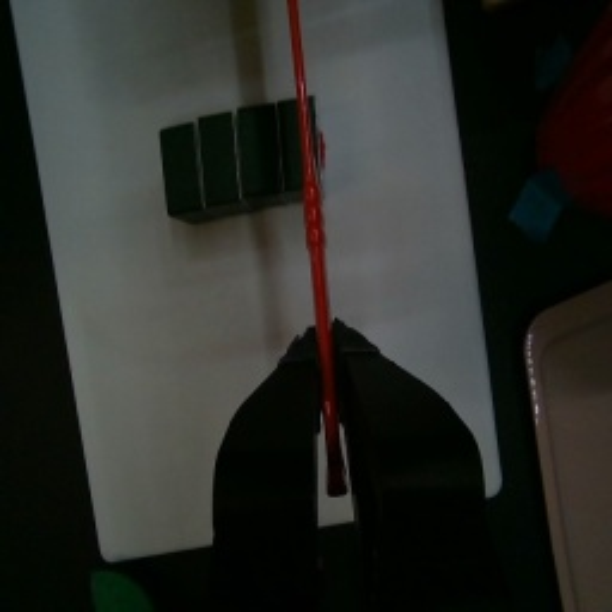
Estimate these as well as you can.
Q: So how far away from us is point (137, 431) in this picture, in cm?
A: 22.9 cm
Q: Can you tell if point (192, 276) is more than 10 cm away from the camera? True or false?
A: true
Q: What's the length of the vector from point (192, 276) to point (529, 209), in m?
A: 0.192 m
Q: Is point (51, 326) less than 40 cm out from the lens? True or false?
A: true
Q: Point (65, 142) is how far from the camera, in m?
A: 0.221 m
